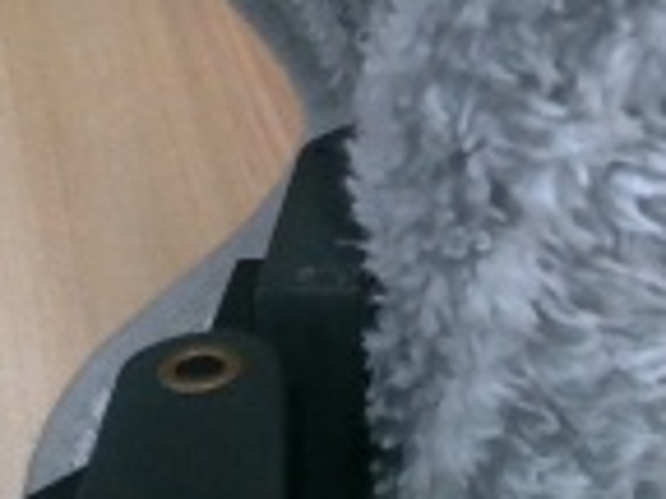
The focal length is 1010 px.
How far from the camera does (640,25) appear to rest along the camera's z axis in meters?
0.06

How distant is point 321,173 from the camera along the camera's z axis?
91mm

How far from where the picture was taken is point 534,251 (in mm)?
69

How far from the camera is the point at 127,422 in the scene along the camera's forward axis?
0.07 metres

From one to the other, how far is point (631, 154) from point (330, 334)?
0.087 feet

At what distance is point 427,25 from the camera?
0.07 meters

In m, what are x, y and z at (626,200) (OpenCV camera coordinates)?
(0.020, -0.003, 0.067)

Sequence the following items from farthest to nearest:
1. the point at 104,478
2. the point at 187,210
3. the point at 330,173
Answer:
the point at 187,210 → the point at 330,173 → the point at 104,478

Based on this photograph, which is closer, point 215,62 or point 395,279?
point 395,279

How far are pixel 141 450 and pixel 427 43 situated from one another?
1.31 inches

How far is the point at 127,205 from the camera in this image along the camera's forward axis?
21.4 centimetres

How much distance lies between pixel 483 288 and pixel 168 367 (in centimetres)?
2.3

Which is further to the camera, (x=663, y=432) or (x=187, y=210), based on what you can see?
(x=187, y=210)

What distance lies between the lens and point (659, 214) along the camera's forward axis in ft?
0.22

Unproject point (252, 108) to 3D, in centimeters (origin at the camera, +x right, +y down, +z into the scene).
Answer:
(-1.7, -3.1, 21.9)

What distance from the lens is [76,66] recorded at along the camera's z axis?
0.751ft
